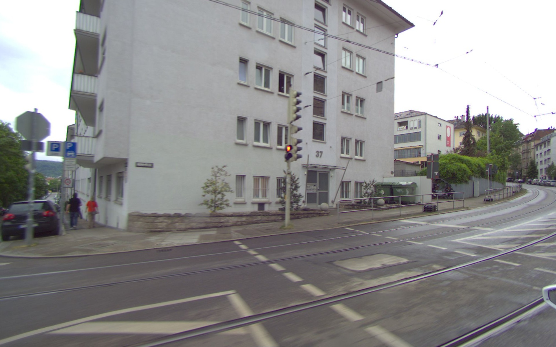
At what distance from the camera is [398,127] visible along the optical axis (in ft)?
229

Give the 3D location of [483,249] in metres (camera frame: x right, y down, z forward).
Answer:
(4.86, 1.69, 6.84)

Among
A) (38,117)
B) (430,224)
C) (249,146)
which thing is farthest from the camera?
(249,146)

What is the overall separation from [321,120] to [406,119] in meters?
58.4

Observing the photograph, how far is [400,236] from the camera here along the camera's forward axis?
8.64m

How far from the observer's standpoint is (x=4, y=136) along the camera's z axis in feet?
92.9

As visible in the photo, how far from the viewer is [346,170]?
18.6 meters

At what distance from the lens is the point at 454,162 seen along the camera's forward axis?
26195 mm

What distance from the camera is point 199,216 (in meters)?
10.3

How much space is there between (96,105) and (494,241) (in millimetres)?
16040

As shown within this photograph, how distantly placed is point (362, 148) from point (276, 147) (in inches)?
298

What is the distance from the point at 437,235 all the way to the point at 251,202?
8250 mm

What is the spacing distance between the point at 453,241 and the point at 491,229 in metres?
3.45

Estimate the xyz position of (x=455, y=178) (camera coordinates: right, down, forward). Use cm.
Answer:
(1562, 26, 2531)

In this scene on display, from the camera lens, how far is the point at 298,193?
45.0ft

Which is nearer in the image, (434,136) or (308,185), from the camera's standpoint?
(308,185)

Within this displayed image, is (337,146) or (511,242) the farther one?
(337,146)

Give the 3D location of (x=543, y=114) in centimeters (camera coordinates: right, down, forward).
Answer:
(1647, -370, 1779)

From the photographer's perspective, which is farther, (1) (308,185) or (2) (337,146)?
(2) (337,146)

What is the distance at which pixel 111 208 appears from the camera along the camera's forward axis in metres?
13.4

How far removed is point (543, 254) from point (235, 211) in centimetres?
1059

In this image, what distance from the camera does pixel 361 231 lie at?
31.8 ft

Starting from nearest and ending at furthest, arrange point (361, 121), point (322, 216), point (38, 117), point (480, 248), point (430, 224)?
1. point (480, 248)
2. point (38, 117)
3. point (430, 224)
4. point (322, 216)
5. point (361, 121)
